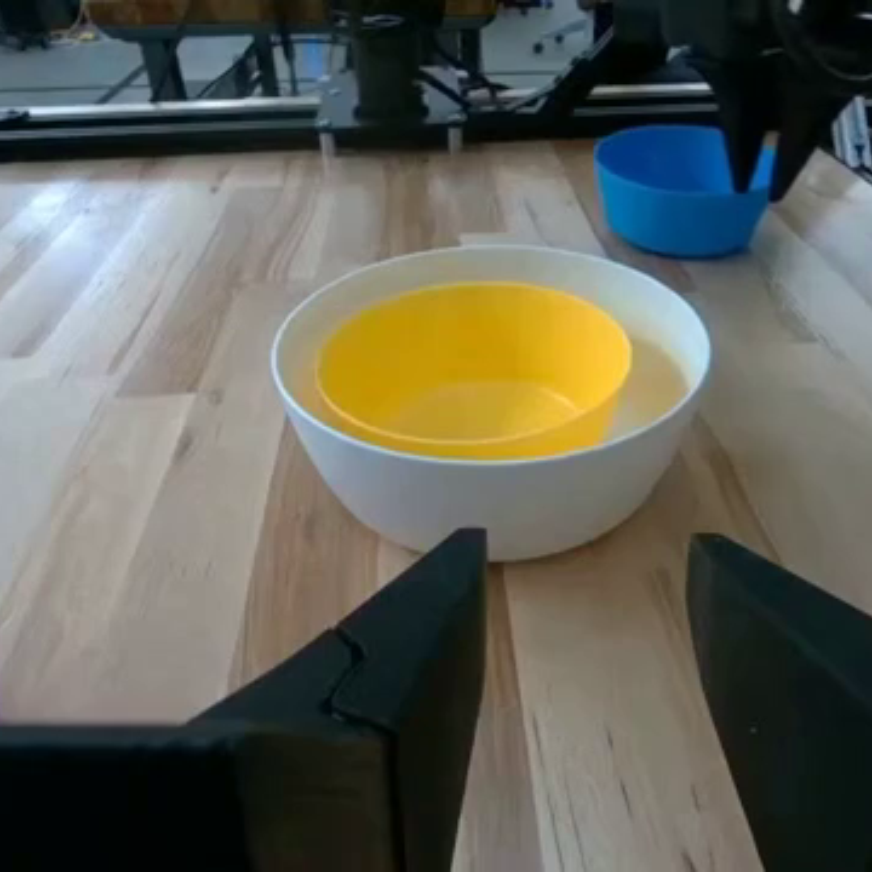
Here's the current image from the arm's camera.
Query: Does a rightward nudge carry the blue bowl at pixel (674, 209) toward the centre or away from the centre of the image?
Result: Away from the centre
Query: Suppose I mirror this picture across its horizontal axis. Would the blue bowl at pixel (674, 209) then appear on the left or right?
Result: Right
